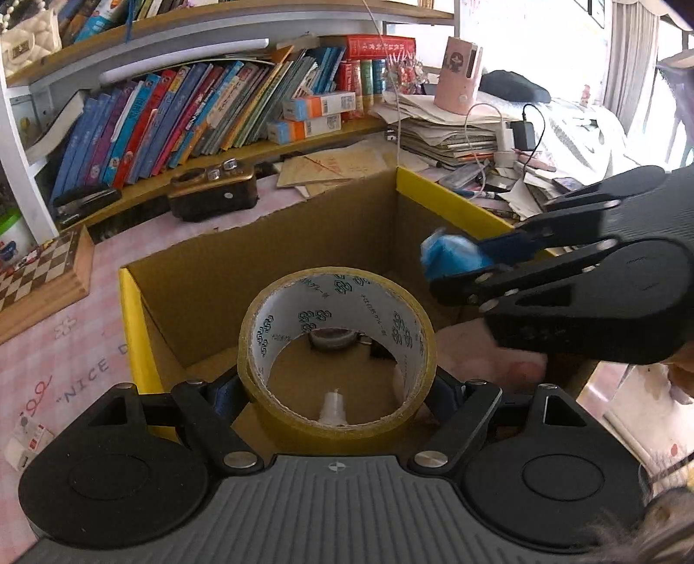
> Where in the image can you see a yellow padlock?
The camera can't see the yellow padlock from here.
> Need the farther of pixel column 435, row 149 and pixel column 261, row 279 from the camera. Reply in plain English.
Pixel column 435, row 149 is more distant.
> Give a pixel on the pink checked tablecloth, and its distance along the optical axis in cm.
column 65, row 347, 27.6 cm
